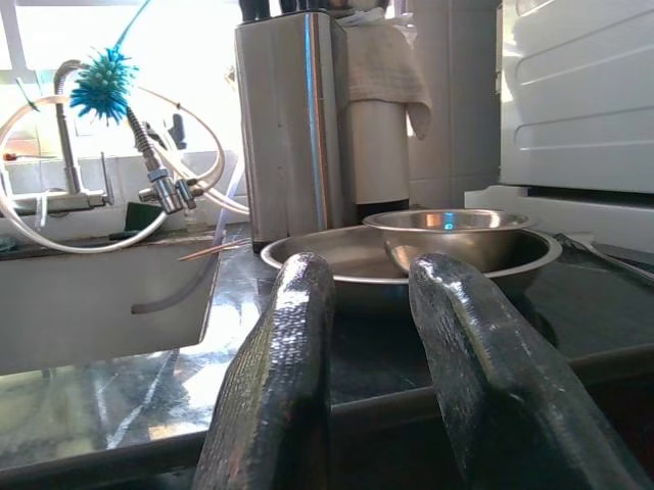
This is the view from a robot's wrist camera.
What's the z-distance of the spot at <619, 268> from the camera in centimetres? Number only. 30.9
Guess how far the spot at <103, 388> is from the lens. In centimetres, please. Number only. 19.6
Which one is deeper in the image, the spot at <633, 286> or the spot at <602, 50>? spot at <602, 50>
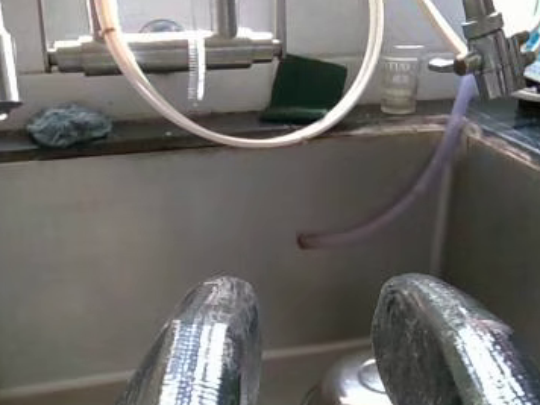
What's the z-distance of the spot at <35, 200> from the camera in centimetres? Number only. 49.5
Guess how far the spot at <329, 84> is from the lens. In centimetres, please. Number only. 55.9
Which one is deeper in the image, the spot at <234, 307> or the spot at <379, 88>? spot at <379, 88>
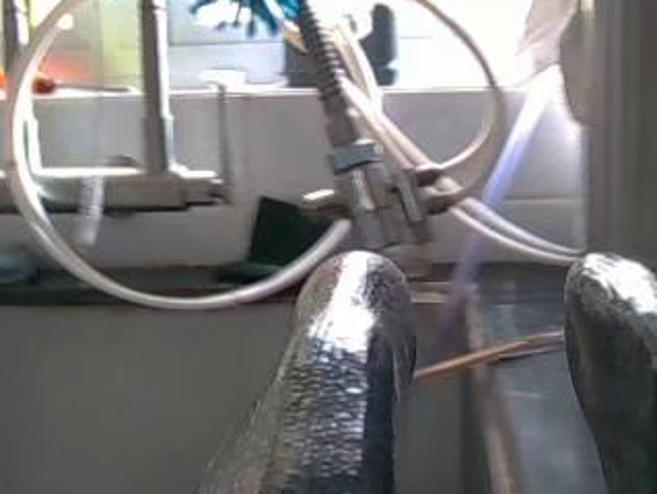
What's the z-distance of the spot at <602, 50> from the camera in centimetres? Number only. 32.4
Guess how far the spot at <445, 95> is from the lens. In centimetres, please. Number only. 56.8
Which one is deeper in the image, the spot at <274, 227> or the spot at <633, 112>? spot at <274, 227>
